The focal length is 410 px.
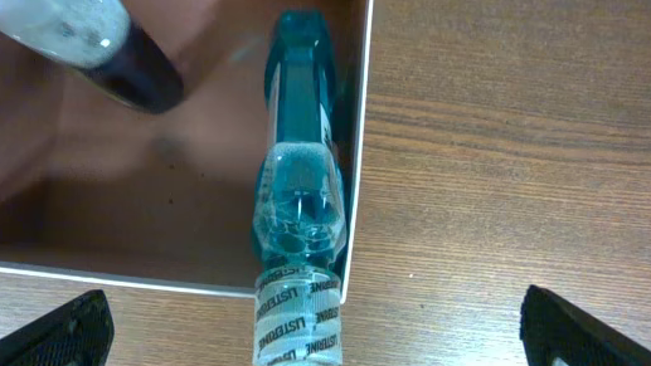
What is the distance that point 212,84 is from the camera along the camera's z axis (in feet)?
0.885

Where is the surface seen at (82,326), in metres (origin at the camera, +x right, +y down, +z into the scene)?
(-0.051, 0.030, 0.084)

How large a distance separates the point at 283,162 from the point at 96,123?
176 mm

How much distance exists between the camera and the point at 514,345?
10.84 inches

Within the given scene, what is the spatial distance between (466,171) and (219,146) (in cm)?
16.6

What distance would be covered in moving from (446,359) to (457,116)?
16.0cm

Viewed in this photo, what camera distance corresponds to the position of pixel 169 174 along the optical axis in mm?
264

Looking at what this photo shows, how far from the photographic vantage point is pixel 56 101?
25.9cm

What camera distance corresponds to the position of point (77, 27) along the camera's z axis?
16.3 cm

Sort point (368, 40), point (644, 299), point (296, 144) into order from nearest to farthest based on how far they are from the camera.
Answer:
point (296, 144) → point (368, 40) → point (644, 299)

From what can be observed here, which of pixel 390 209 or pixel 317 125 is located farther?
pixel 390 209

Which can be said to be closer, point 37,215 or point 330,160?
point 330,160

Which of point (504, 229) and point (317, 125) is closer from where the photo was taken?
point (317, 125)

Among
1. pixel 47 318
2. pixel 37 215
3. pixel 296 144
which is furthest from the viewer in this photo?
pixel 37 215

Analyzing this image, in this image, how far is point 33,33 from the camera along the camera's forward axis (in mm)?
157

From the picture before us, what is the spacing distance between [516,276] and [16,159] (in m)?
0.318

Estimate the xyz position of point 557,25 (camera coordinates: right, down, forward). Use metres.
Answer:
(0.163, -0.111, 0.290)

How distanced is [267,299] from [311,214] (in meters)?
0.035

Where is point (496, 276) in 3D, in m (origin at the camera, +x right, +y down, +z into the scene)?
(0.112, 0.061, 0.277)

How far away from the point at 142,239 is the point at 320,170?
161 millimetres

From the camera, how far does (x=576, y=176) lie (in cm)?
28.5

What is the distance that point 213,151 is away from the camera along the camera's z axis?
0.878 ft

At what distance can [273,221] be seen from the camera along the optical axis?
0.506 ft
